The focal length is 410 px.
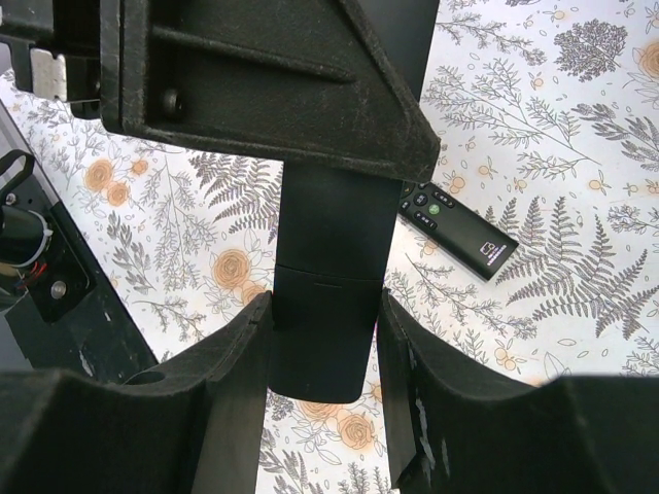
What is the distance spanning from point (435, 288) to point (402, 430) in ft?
0.875

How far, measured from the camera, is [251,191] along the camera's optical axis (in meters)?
0.411

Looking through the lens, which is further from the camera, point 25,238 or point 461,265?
point 25,238

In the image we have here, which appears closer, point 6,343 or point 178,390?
point 178,390

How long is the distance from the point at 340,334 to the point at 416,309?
214mm

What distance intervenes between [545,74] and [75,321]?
529mm

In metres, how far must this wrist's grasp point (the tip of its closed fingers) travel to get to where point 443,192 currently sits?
0.231

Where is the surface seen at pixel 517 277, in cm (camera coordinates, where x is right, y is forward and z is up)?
(15.3, 32.9, -2.1)

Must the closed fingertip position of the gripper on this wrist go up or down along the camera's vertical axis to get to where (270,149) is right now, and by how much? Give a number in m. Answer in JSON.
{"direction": "up", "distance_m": 0.046}

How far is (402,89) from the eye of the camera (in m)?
0.106

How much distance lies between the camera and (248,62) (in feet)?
0.330

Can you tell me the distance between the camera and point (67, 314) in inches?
17.18

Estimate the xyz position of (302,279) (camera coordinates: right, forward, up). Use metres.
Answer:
(-0.009, 0.135, -0.009)

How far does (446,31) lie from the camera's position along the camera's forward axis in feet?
1.305

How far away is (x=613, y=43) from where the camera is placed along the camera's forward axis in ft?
1.159

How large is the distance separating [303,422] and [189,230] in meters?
0.221

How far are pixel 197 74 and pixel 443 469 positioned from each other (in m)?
0.101

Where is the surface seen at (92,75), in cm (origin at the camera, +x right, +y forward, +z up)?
(-5.2, 8.7, 3.8)

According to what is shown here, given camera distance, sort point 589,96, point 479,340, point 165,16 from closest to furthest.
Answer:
point 165,16 → point 479,340 → point 589,96

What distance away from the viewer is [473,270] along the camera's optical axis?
33.9cm

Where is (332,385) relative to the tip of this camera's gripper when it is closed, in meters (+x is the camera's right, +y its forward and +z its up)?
(0.002, 0.000, -0.030)

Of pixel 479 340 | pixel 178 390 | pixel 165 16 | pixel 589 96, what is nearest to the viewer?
pixel 178 390

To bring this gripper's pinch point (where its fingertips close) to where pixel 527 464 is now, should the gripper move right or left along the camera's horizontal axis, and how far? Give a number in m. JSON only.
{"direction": "right", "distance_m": 0.021}

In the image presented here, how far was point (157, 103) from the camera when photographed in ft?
0.308

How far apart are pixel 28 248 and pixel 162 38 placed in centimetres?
45.6

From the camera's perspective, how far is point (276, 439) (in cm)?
34.8

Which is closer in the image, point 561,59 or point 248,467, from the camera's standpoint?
point 248,467
